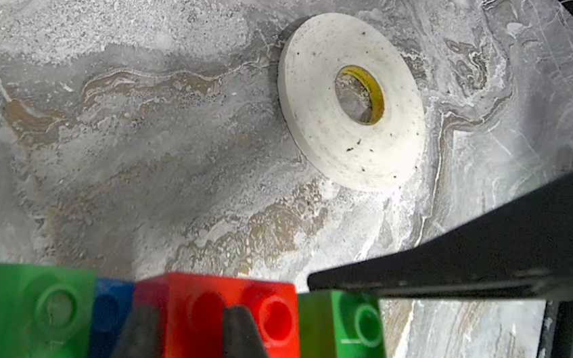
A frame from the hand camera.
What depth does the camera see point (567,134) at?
Approx. 18.5 inches.
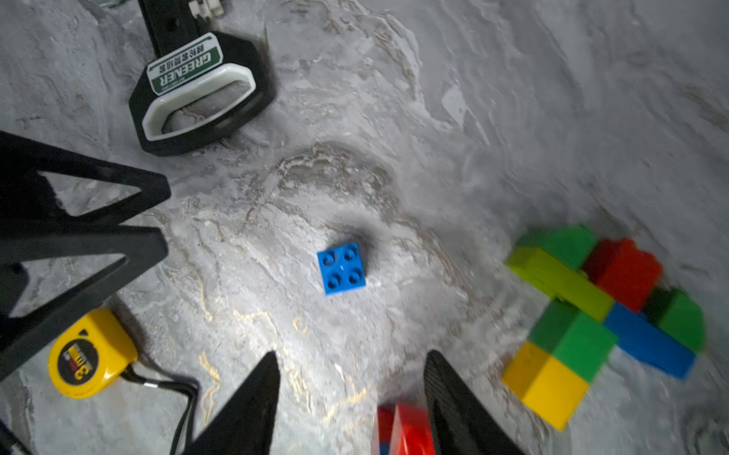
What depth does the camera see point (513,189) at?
Approx. 8.9 inches.
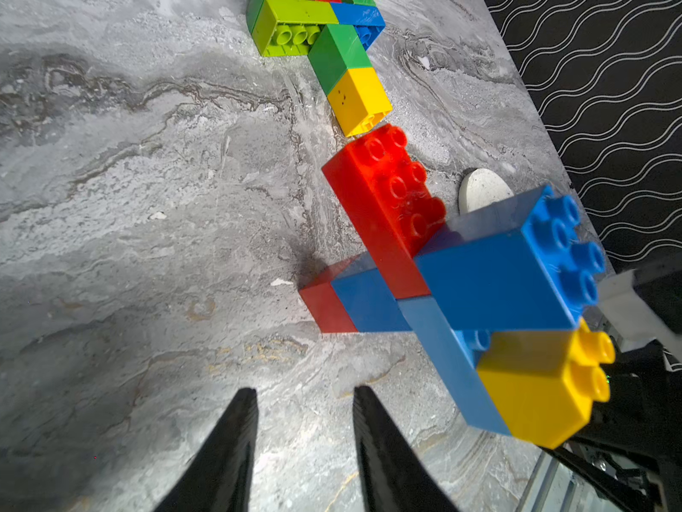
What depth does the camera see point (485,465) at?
Approx. 10.1 inches.
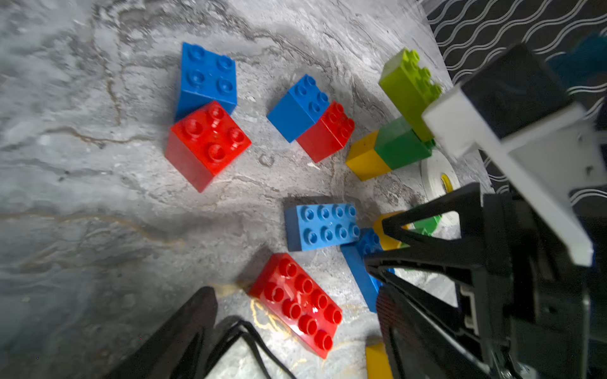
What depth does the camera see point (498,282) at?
Approx. 3.9 inches.
